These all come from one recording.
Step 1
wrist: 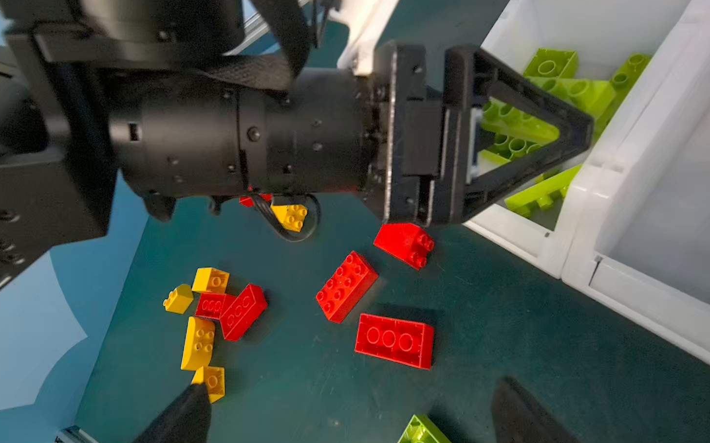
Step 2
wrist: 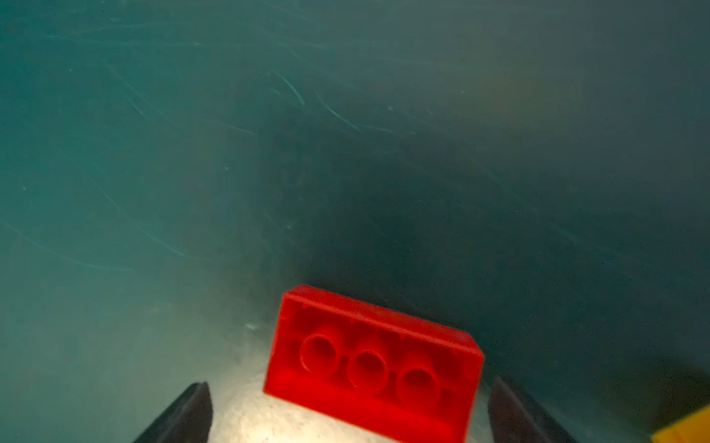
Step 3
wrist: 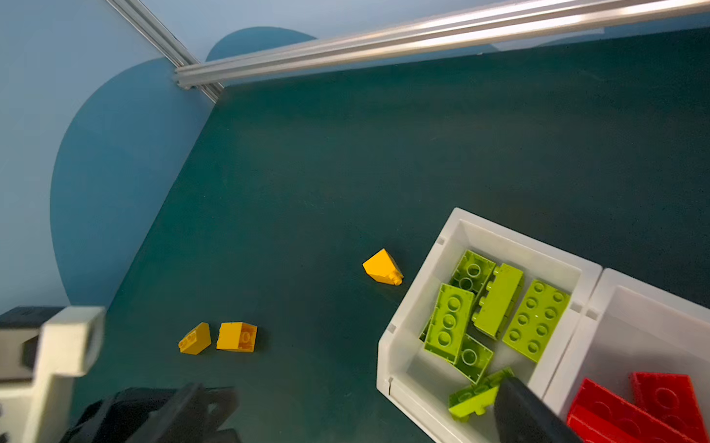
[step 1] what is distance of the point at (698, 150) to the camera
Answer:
23 centimeters.
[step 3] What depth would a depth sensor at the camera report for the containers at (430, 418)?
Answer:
30 centimeters.
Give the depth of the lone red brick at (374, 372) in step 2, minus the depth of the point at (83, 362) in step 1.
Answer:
-55 centimeters.
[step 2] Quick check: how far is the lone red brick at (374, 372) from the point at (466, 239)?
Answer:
5 centimeters.
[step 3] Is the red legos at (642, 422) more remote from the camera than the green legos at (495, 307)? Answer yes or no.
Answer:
No.
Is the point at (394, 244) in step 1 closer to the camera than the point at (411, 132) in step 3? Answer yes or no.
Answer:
Yes.
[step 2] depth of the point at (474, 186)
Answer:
12 centimeters.
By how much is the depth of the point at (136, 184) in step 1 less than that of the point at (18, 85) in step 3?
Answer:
39 centimeters.
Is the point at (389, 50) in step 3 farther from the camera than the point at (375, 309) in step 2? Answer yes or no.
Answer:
Yes.
